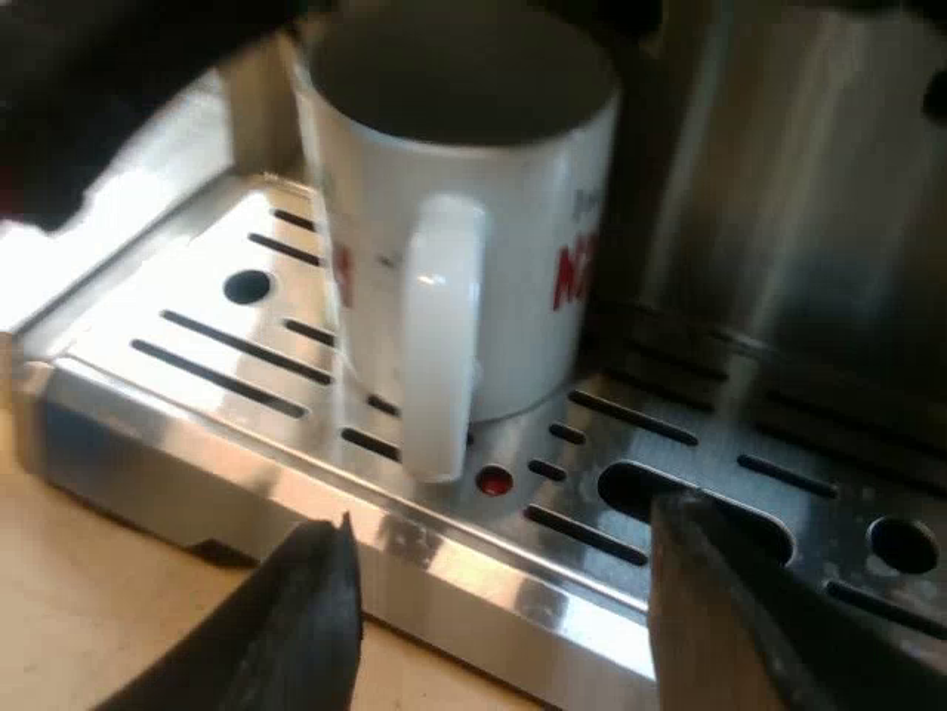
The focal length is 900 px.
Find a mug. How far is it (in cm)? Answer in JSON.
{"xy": [489, 222], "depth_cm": 23.2}
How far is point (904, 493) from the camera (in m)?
0.278
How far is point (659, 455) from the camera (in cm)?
28.5
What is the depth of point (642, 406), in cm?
29.9
